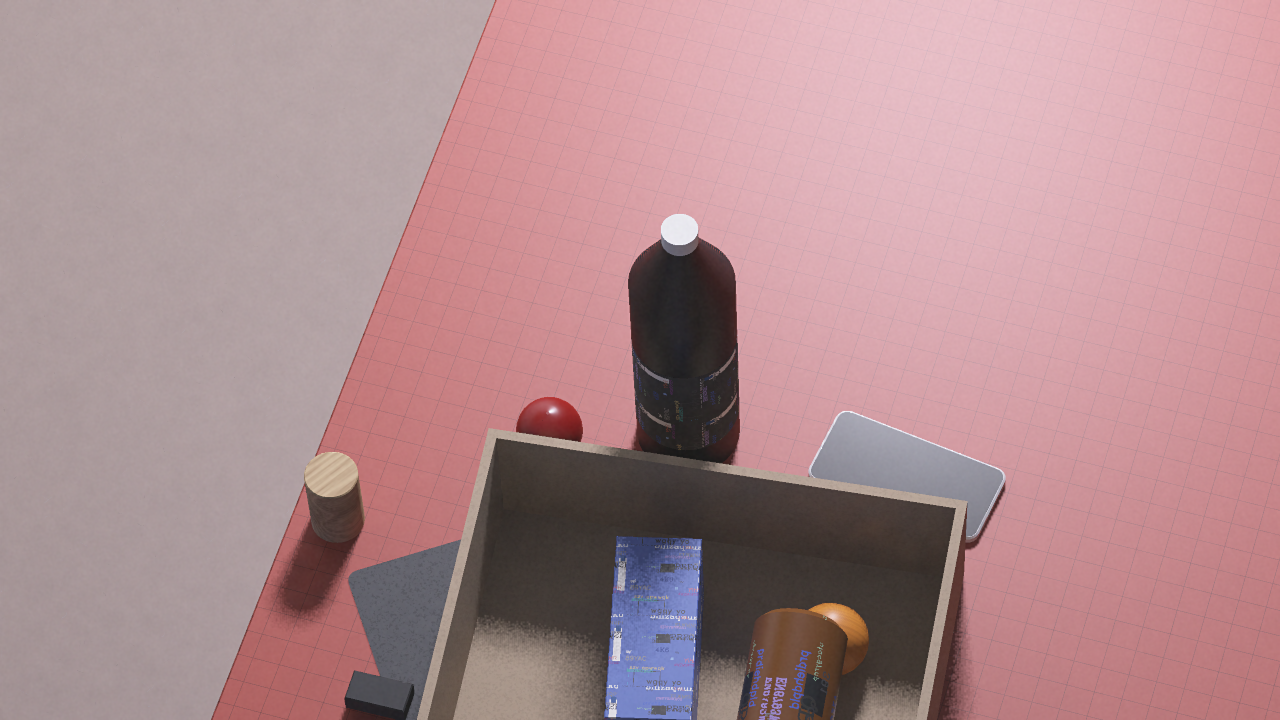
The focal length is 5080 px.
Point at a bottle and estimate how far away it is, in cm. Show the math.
Pixel: (685, 346)
Opposite edges: (631, 341), (737, 337)
Apparent size = √((737 - 631)² + (341 - 337)²) = 106 px
Actual size ≈ 8.7 cm
Depth = focal length × actual size / apparent size = 5080 × 8.7 / 106 = 416.9 cm
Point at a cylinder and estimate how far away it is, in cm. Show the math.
Pixel: (334, 497)
Opposite edges: (308, 501), (360, 492)
Apparent size = √((360 - 308)² + (501 - 492)²) = 53 px
Actual size ≈ 4.3 cm
Depth = focal length × actual size / apparent size = 5080 × 4.3 / 53 = 412.2 cm
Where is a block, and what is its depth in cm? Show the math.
Pixel: (379, 695)
Opposite edges: (348, 688), (410, 703)
Apparent size = √((410 - 348)² + (703 - 688)²) = 64 px
Actual size ≈ 5.3 cm
Depth = focal length × actual size / apparent size = 5080 × 5.3 / 64 = 420.7 cm
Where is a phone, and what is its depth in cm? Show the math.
Pixel: (906, 466)
Opposite edges: (824, 439), (991, 509)
Apparent size = √((991 - 824)² + (509 - 439)²) = 181 px
Actual size ≈ 15.5 cm
Depth = focal length × actual size / apparent size = 5080 × 15.5 / 181 = 435.0 cm
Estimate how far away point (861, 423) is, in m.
4.317
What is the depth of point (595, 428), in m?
4.333
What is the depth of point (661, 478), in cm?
419.4
